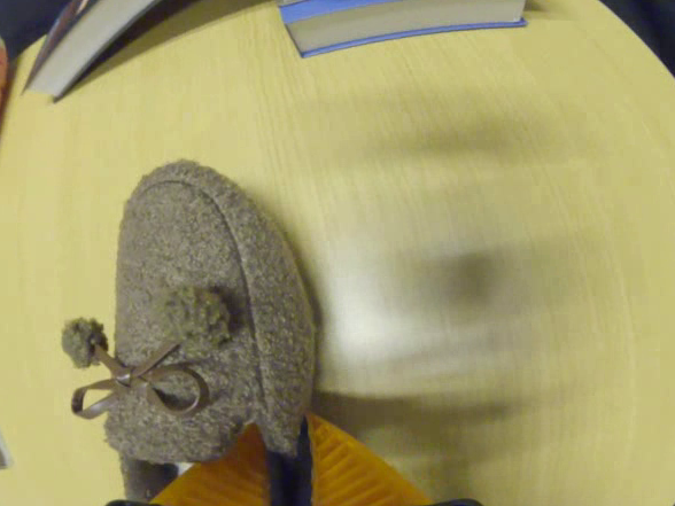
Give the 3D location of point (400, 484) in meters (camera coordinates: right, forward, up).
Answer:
(0.019, 0.083, -0.074)

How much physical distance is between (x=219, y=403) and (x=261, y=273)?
0.177 feet

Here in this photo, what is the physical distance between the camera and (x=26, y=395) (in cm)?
20.6

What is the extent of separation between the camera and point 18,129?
0.265 meters

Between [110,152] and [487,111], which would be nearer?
[487,111]

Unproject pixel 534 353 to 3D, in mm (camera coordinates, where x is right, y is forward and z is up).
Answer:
(98, 157, -56)

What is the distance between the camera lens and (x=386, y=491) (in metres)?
0.080

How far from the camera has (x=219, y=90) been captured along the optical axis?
0.216 metres

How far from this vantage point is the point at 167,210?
135 millimetres

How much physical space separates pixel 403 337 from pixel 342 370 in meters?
0.034

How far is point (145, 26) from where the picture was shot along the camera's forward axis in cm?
25.5

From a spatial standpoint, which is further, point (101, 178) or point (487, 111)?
point (101, 178)

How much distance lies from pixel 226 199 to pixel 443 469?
182 mm

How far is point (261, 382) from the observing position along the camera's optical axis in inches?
4.48

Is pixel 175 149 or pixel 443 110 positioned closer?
pixel 443 110

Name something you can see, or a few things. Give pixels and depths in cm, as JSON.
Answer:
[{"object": "ribbon bow", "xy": [127, 376], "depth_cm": 10.8}, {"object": "pale wooden tabletop", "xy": [533, 217], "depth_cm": 16.7}]

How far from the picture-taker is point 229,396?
0.361 feet

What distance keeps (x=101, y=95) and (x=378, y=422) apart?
1.135ft
